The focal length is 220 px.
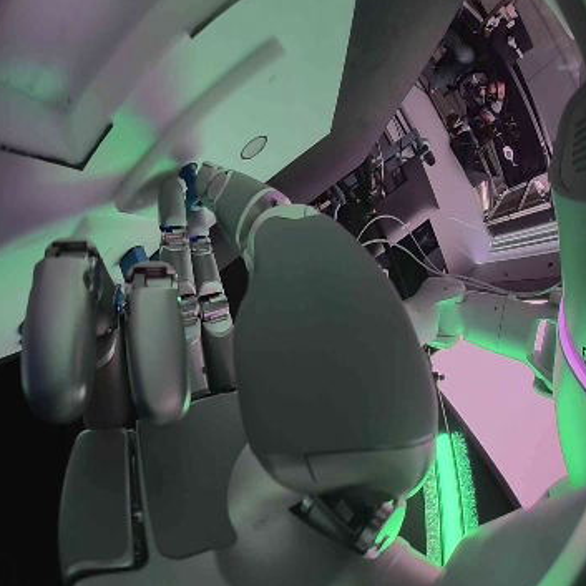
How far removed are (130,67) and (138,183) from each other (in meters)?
0.07

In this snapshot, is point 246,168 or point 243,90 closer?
point 243,90

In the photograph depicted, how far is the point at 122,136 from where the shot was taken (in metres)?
0.07

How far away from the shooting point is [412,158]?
4.391 ft

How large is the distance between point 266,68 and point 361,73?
0.12 meters

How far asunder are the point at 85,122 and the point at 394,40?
22.4cm

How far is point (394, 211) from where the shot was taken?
56.30 inches

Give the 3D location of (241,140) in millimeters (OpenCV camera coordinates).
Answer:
(-32, -80, 129)

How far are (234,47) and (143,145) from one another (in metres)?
0.06

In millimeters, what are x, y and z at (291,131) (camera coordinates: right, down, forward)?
(2, -111, 174)

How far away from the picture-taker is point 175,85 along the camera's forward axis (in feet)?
0.21

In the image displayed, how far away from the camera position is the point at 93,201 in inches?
3.17

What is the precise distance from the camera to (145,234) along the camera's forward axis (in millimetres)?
143

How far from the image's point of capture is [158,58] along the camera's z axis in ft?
0.13

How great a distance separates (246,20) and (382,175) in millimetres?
1526

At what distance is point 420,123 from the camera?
2.35m

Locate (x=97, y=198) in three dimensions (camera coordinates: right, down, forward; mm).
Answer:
(-100, -37, 81)

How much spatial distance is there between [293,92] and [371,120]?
23.7cm

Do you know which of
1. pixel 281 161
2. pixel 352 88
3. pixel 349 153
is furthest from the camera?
pixel 349 153

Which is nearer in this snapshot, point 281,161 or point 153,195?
point 153,195

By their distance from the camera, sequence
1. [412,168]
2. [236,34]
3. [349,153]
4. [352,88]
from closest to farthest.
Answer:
[236,34], [352,88], [349,153], [412,168]

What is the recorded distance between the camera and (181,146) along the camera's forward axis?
3.64 inches

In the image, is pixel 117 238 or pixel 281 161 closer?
pixel 117 238
